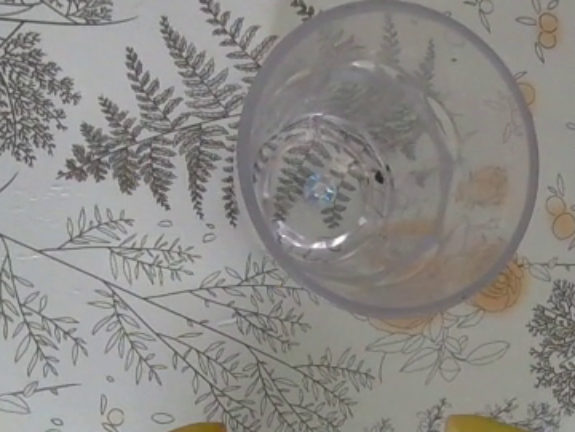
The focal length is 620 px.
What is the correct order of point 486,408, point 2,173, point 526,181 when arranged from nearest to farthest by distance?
point 526,181 < point 2,173 < point 486,408

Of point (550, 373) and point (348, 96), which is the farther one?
point (550, 373)

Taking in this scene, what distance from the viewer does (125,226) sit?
0.234 metres

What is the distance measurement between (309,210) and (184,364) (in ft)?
0.246

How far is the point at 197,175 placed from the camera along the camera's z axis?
24.0cm

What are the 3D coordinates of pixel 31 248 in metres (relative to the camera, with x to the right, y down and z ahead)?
(-0.091, 0.012, 0.227)

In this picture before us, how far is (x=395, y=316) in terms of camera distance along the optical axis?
0.159m

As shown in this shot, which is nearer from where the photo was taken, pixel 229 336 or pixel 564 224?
pixel 229 336

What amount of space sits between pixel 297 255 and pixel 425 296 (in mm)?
81

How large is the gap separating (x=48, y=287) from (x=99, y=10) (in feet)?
0.340

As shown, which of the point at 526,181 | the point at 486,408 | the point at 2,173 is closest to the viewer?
the point at 526,181

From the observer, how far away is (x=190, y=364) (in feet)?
0.771

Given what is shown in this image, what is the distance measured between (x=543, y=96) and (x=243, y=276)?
0.155 metres

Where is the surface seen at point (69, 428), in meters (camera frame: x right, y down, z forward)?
(-0.077, 0.076, 0.225)

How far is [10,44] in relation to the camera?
230 mm

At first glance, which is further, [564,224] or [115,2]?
[564,224]

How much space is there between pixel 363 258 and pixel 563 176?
101 mm

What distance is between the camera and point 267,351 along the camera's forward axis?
0.790ft

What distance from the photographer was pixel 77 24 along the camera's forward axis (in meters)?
0.235

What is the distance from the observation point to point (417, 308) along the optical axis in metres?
0.161

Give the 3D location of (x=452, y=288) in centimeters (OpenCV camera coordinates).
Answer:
(4.6, 2.0, 17.0)

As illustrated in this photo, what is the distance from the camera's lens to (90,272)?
23.0cm
